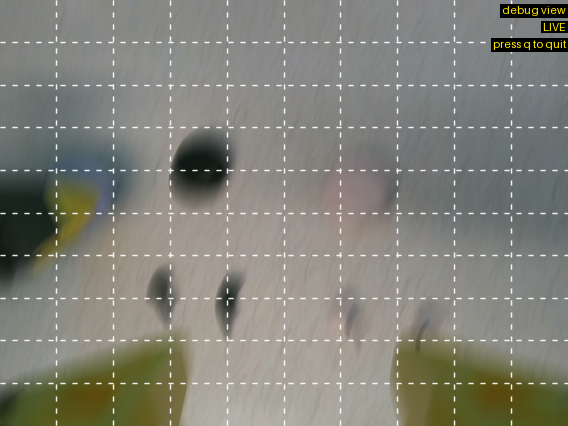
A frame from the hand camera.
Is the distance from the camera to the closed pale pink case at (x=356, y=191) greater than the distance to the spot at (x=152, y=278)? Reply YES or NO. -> NO
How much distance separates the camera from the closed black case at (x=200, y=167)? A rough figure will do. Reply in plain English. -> Maybe 12 inches.
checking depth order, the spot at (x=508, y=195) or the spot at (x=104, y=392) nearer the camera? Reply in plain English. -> Looks like the spot at (x=104, y=392).
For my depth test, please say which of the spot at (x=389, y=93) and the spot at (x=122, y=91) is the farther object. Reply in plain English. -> It would be the spot at (x=122, y=91).
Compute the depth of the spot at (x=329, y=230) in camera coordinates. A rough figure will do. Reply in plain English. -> Depth: 11 inches.
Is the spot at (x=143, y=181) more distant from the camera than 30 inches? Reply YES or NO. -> NO
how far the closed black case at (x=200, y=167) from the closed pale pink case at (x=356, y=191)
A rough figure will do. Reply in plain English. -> Around 5 inches.
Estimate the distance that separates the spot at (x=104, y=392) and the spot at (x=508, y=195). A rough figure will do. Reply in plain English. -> I get 11 inches.
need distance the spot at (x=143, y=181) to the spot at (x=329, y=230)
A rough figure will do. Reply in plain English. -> Looks like 7 inches.
